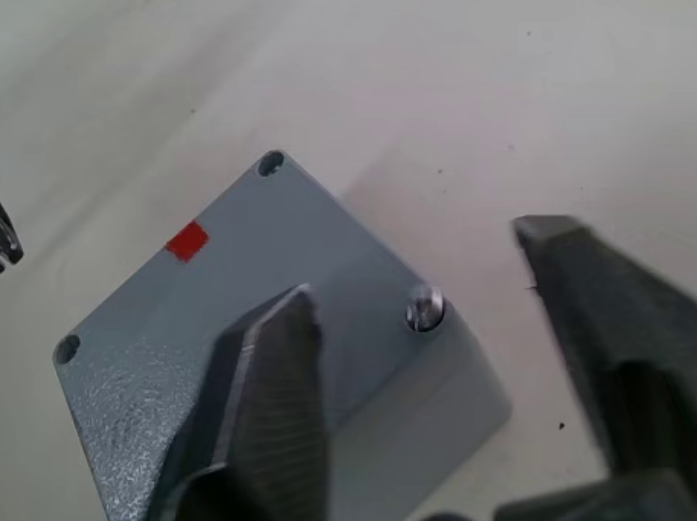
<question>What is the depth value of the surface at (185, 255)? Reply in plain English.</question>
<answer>The surface at (185, 255) lies at roughly 0.138 meters from the camera.</answer>
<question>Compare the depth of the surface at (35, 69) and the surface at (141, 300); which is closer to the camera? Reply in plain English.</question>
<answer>The nearer to the camera, of the surface at (35, 69) and the surface at (141, 300), is the surface at (141, 300).</answer>
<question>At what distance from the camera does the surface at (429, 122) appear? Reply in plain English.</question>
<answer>Measured from the camera, the surface at (429, 122) is 0.218 meters away.</answer>
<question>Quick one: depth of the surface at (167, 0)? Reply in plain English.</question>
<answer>The photo places the surface at (167, 0) at a depth of 0.324 meters.</answer>
